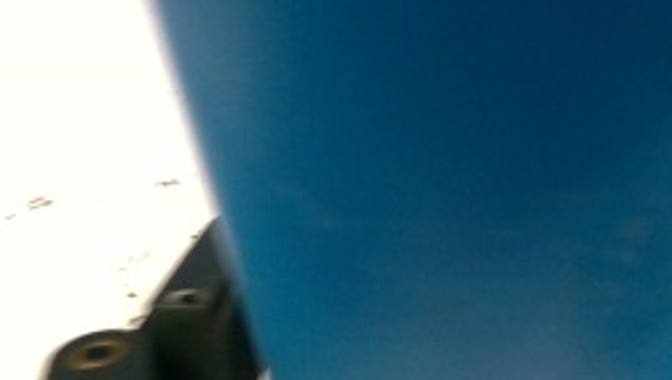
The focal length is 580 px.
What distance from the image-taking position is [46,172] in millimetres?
215

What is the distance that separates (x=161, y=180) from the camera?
0.686 feet

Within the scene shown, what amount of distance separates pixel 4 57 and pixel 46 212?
10.6cm

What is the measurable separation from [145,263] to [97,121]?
7.7cm

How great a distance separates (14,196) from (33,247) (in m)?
0.027

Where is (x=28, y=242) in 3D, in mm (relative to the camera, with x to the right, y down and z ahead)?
(-99, 17, 193)

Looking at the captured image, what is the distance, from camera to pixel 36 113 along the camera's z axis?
0.239 meters

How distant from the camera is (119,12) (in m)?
0.290

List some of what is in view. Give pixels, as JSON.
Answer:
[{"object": "bottle", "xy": [499, 161]}]

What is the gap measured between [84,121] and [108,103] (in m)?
0.013

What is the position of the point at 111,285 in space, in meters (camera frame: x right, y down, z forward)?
(-0.068, 0.029, 0.179)

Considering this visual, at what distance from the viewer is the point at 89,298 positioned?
0.177 meters

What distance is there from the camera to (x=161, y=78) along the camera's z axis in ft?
0.821

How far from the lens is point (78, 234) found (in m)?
0.194

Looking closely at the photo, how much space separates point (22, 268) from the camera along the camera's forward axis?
186mm
